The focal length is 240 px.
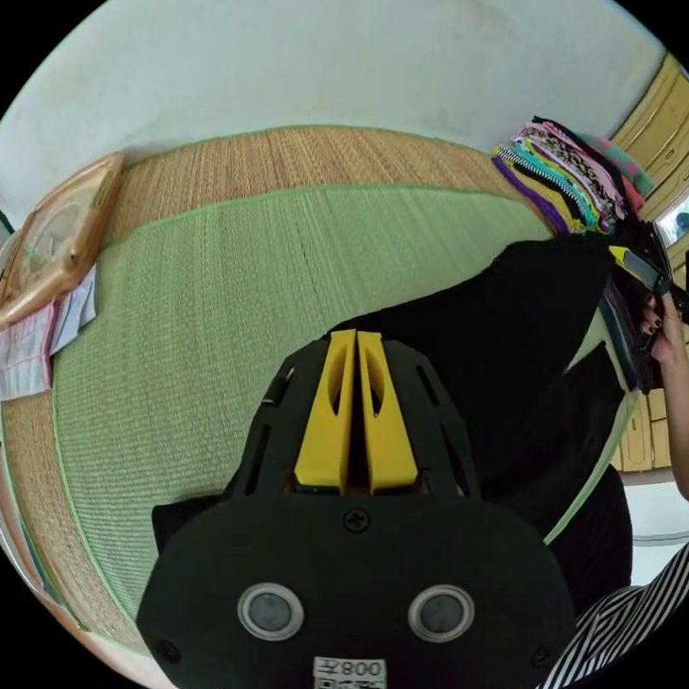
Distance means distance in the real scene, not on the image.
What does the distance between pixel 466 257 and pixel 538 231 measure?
392 mm

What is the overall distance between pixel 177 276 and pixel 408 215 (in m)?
0.409

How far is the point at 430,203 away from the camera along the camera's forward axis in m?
0.430

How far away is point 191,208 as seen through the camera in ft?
1.102

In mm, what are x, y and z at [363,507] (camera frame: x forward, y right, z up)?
(50, 4, -40)

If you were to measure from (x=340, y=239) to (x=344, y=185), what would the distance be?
5.90 inches

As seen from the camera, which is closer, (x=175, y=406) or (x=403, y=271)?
(x=175, y=406)

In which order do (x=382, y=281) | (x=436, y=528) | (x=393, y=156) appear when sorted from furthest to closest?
(x=393, y=156), (x=382, y=281), (x=436, y=528)

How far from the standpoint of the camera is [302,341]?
295 mm

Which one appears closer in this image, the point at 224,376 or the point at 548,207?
the point at 224,376

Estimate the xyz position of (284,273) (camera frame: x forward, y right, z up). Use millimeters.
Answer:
(322, -85, 100)

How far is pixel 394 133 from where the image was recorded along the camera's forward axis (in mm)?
524

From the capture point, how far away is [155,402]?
0.239m

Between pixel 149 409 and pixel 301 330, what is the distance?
225mm

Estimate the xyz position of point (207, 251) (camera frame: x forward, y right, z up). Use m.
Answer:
(0.313, -0.210, 0.140)

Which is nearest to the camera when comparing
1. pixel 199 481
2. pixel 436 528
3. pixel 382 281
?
pixel 436 528

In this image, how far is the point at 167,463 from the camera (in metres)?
0.220

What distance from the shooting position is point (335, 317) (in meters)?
0.313

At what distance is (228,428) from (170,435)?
0.256ft

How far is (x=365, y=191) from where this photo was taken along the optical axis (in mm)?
406

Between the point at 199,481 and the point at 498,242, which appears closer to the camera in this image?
the point at 199,481

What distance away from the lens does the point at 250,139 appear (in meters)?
0.421

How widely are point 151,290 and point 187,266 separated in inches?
2.59
